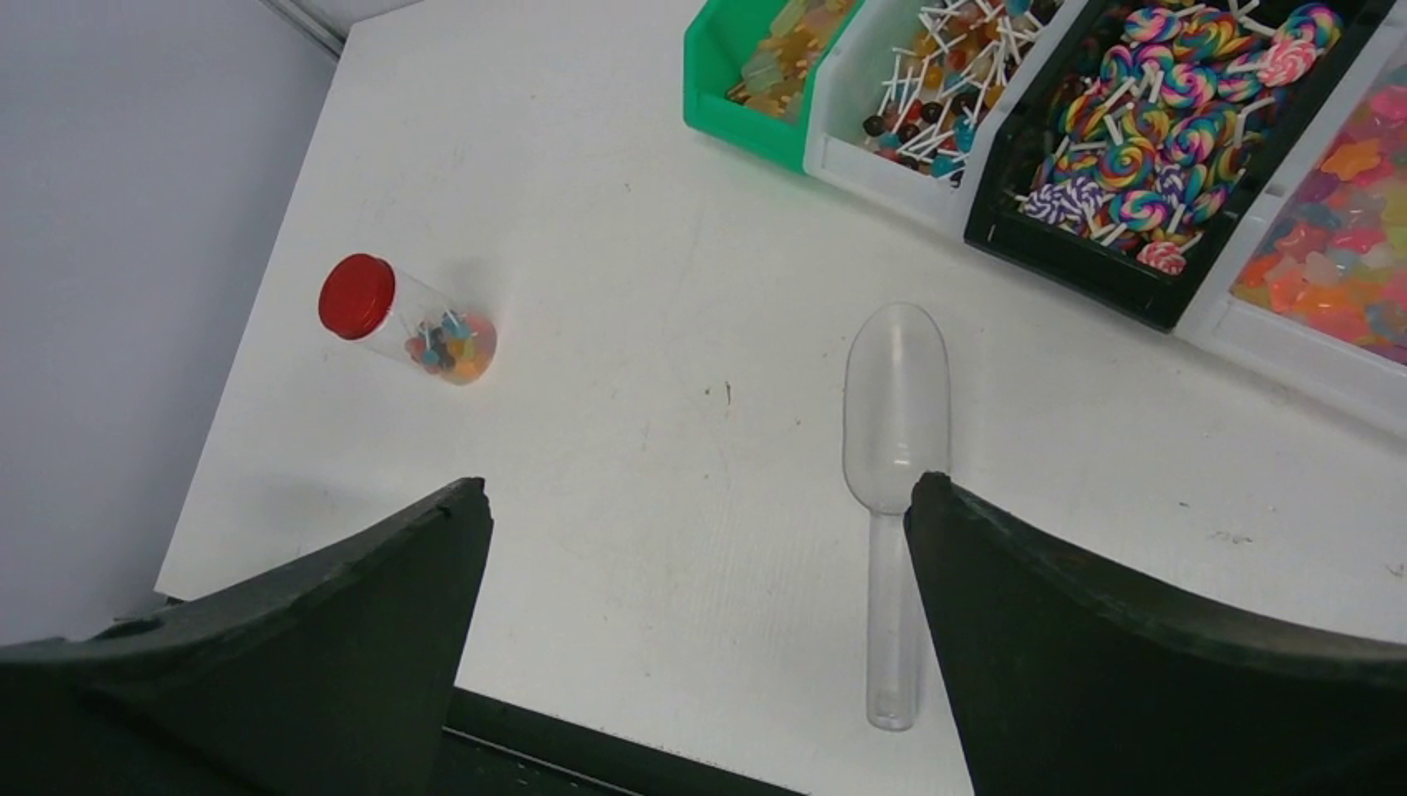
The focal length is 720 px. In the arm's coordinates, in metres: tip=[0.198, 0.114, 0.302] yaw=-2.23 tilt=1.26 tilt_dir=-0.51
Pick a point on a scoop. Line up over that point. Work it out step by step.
Scoop: pixel (896, 365)
Going straight down, the gripper lands at: (932, 594)
Offset right in the picture ≈ -0.001 m
Offset up in the picture ≈ 0.127 m
Picture right, in the arm's axes = (cos(yaw), sin(yaw)) = (cos(-2.23), sin(-2.23)) = (-0.612, -0.790)
Picture up, in the arm's axes = (-sin(yaw), cos(yaw)) = (0.790, -0.612)
Move = offset right × picture right + offset up × picture up = -0.001 × (-0.612, -0.790) + 0.127 × (0.790, -0.612) = (0.101, -0.077) m
Target = tip + move = (0.198, 0.114) + (0.101, -0.077) = (0.299, 0.037) m
Length of the move = √(0.101² + (-0.077)²) = 0.127 m
Lined up to begin with (within 0.02 m)? 0.127 ≥ 0.02, so no
